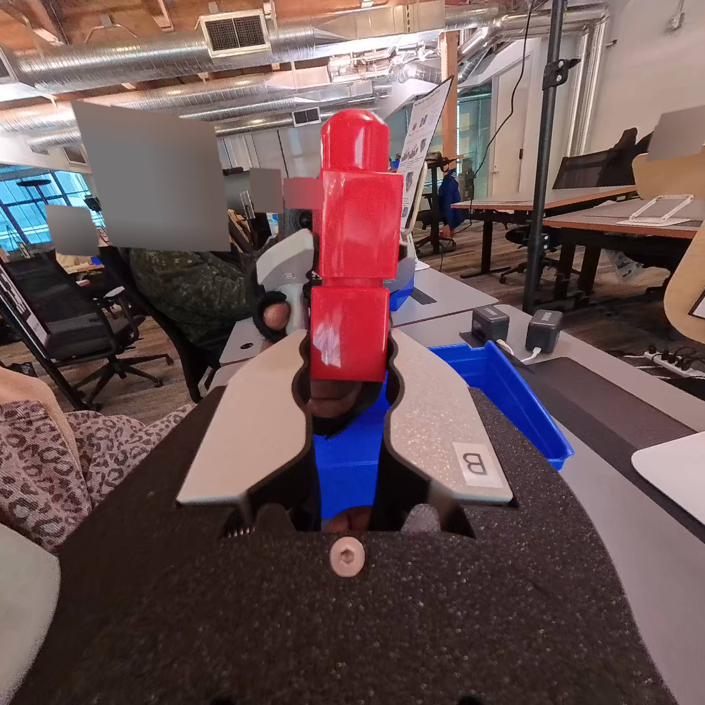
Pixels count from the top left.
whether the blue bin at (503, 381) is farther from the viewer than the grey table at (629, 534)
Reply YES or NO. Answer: YES
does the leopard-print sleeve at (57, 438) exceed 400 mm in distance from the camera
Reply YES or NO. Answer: NO
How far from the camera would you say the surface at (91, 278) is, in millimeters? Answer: 2715 mm
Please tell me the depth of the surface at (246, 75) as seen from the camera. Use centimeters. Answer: 480.0 cm
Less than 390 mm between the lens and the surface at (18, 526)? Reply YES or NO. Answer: YES
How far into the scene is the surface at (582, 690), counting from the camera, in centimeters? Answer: 3.8 cm
